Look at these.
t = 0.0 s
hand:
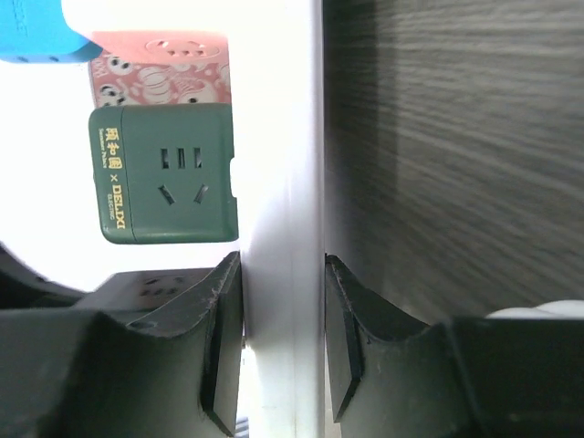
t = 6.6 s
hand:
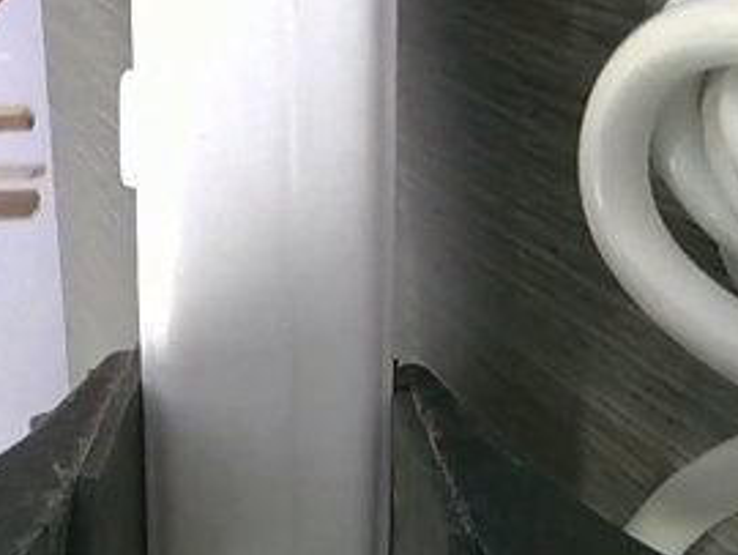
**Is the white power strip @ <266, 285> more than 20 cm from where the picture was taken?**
No.

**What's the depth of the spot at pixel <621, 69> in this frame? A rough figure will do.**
Around 11 cm.

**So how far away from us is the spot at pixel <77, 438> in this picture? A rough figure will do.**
11 cm, roughly.

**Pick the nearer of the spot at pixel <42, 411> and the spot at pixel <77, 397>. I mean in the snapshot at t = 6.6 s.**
That would be the spot at pixel <77, 397>.

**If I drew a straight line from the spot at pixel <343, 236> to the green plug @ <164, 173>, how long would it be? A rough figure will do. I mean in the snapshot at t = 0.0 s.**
About 9 cm apart.

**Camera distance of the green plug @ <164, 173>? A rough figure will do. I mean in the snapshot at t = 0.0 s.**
Somewhere near 15 cm.

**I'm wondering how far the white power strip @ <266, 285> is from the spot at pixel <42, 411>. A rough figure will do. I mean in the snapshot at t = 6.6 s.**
Looks like 52 cm.

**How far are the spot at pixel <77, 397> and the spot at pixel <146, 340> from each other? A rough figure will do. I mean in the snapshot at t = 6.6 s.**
1 cm or so.

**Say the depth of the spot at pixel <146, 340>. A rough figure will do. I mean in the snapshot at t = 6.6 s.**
I'd say 12 cm.

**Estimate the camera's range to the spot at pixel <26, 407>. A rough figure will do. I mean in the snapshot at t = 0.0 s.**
Looks like 3 cm.

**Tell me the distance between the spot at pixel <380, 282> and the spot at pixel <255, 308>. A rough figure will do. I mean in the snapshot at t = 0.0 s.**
Around 6 cm.

